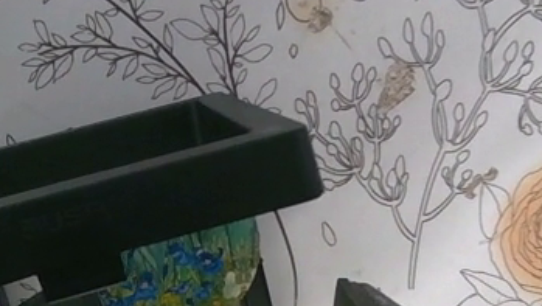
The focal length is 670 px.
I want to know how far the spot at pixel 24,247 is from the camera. 8.2 cm
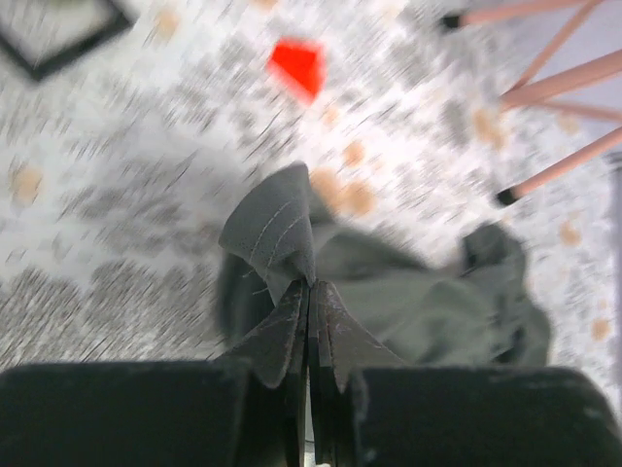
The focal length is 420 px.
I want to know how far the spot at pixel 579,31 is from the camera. 58.8 cm
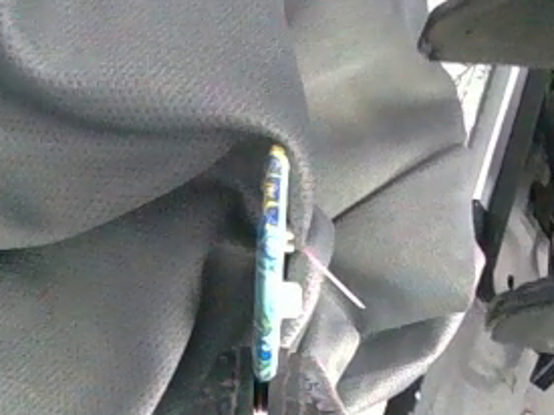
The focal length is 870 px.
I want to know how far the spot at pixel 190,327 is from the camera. 19.5 cm
